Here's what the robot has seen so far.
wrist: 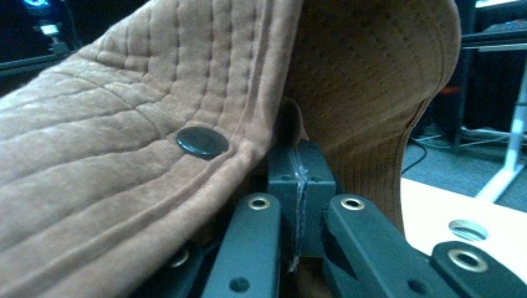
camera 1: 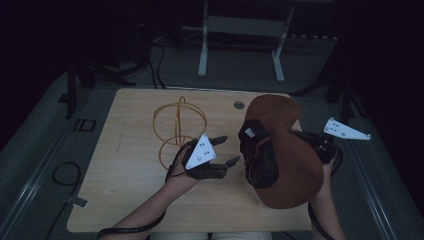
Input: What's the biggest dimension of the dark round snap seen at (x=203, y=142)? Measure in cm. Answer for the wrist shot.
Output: 1.5
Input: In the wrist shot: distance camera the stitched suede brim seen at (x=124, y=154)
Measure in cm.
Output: 7.0
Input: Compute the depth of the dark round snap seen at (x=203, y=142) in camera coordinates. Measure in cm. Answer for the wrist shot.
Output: 8.3
